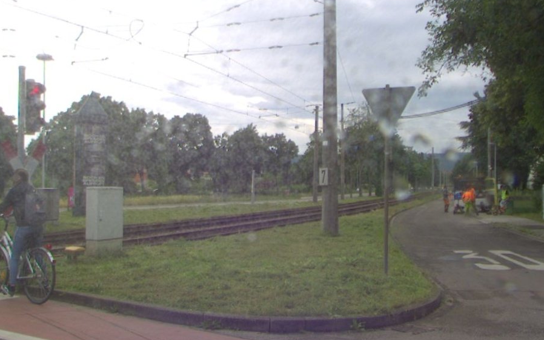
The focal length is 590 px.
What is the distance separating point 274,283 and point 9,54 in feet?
45.8

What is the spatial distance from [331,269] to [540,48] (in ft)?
44.4

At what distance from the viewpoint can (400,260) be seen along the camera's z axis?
38.9ft

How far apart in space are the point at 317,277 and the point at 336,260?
6.84 ft

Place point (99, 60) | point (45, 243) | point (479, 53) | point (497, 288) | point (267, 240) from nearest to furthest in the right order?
1. point (45, 243)
2. point (497, 288)
3. point (267, 240)
4. point (99, 60)
5. point (479, 53)

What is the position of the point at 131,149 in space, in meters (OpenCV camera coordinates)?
(-17.48, -2.41, 72.42)

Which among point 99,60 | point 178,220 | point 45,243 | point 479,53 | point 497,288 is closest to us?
point 45,243

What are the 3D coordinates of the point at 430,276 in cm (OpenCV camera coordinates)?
(276, 180, 1063)

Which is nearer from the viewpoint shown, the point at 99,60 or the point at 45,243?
the point at 45,243

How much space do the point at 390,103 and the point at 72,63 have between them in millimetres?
12197

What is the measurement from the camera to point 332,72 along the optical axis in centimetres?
1813

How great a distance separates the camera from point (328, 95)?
713 inches

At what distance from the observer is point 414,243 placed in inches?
712

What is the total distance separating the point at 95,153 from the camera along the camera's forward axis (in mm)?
25394

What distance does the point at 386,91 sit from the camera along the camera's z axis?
945cm

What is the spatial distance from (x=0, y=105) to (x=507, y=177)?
2064 inches

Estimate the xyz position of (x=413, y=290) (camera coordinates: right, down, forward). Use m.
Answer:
(1.99, 1.64, 8.56)

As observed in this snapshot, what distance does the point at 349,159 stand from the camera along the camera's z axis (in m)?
80.4

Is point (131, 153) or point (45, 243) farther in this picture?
point (131, 153)

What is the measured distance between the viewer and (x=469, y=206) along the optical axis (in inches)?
1379

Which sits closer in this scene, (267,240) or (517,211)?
(267,240)

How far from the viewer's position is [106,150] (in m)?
25.9

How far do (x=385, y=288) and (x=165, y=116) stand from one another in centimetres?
7254
